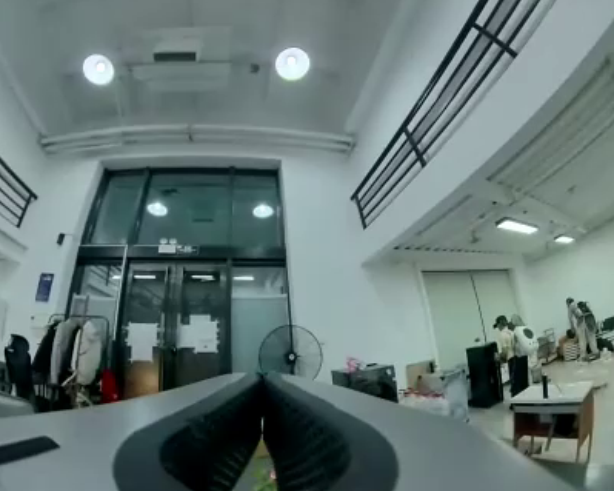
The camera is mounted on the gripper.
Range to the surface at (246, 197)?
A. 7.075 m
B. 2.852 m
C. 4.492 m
C. 4.492 m
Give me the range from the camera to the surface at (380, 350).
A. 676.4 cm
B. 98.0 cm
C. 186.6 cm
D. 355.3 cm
D. 355.3 cm
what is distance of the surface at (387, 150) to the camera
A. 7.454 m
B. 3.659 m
B. 3.659 m
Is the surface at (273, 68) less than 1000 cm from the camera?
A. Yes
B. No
A. Yes
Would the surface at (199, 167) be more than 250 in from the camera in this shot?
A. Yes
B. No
B. No
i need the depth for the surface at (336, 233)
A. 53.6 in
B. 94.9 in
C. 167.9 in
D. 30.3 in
C. 167.9 in
